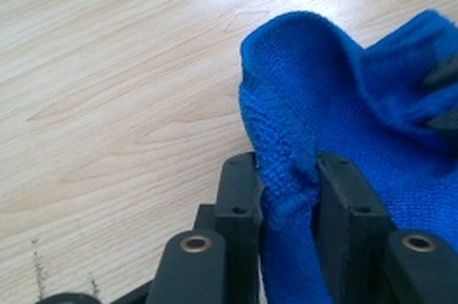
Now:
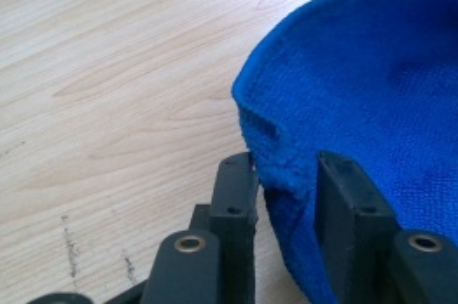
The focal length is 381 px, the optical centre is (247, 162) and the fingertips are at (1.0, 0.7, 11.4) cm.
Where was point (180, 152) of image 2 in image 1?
[147, 175]
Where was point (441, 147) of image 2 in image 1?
[386, 173]
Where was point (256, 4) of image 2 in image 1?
[225, 26]
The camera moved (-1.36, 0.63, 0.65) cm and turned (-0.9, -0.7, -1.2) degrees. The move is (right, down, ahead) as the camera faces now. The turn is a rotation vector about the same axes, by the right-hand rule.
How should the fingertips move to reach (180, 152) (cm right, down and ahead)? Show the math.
Match in image 1: (147, 175)
Lens distortion: small
Corrected for the turn = (147, 175) rotated by (0.9, 0.7, 1.2) degrees = (152, 167)
Shift in x = 152 - 180 = -28 px
Pixels from centre = 152 - 247 = -95 px
Depth = (focal length * move right - pixels from centre * move ahead) / shift = (381 * (-1.36) - (-95) * 0.65) / (-28) = (-518.16 - (-61.75)) / (-28) = -456.41 / (-28) = 16.3 cm
Right of the camera = (x - centre x) * depth / focal length = (180 - 247) * 16.3 / 381 = -2.9 cm
Down from the camera = (y - centre y) * depth / focal length = (152 - 162) * 16.3 / 381 = -0.4 cm
From the fingertips = (right, down, depth) - fingertips = (-2.9, -0.4, 16.3) - (1.0, 0.7, 11.4) = (-3.9, -1.1, 4.9) cm
Between the fingers? no
